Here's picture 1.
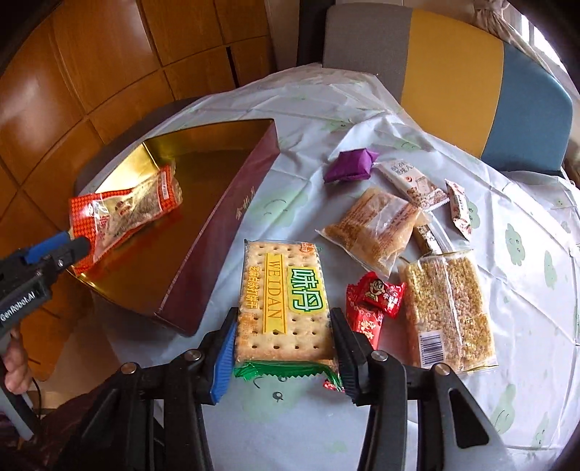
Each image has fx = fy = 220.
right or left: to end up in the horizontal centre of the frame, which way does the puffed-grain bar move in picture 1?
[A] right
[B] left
[B] left
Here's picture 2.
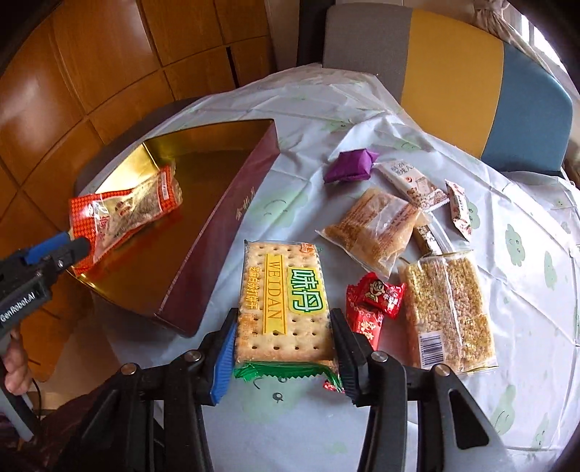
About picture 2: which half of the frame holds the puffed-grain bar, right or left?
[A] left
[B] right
[B] right
